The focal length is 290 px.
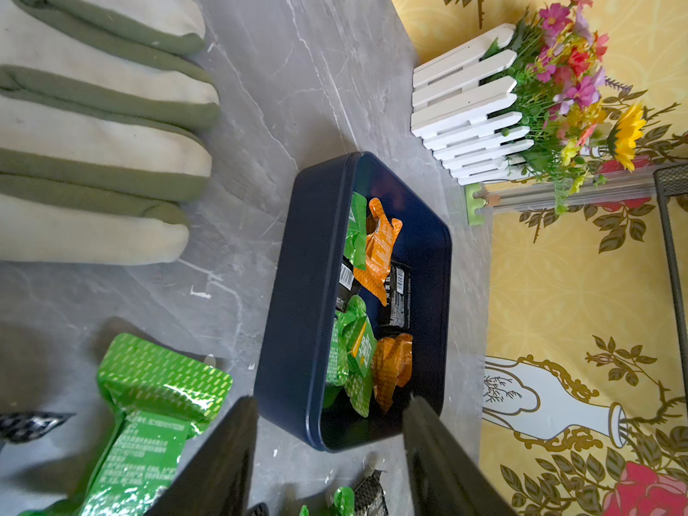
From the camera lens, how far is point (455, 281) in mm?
504

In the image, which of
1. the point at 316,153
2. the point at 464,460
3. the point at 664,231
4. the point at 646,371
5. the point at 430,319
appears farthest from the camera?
the point at 646,371

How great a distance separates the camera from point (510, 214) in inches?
29.60

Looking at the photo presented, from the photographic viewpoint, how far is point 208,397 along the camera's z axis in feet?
0.538

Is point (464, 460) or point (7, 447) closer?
point (464, 460)

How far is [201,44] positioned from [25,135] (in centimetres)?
10.0

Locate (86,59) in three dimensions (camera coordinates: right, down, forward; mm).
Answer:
(-117, -84, 121)

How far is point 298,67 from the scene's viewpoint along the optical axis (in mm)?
234

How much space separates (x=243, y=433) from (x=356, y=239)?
0.620 ft

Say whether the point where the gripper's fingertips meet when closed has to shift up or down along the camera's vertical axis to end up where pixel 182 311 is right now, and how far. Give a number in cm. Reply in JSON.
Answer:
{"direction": "up", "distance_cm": 1.9}

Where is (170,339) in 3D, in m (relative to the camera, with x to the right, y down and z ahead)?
(-0.097, 0.042, 0.155)

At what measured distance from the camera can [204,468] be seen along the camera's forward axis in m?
0.063

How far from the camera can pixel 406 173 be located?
38.2cm

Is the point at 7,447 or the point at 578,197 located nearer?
the point at 7,447

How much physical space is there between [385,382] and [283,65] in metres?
0.274

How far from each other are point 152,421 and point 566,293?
751 millimetres

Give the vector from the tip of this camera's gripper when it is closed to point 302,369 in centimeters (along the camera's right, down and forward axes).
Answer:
(-1.9, 1.5, 7.7)

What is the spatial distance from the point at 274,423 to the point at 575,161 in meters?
0.472

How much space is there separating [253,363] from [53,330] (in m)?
0.107

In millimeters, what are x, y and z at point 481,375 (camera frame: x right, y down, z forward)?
(274, 220, 605)

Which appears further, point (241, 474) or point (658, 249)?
point (658, 249)

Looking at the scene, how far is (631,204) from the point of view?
62.5cm

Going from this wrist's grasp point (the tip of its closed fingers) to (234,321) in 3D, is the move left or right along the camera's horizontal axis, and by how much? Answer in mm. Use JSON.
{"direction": "left", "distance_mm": 66}

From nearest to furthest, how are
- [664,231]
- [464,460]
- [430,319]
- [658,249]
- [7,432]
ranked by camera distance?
[464,460] < [7,432] < [430,319] < [664,231] < [658,249]

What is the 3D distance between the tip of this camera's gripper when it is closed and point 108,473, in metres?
0.107

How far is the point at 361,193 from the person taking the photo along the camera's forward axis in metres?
0.258

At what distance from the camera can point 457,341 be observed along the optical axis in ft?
1.653
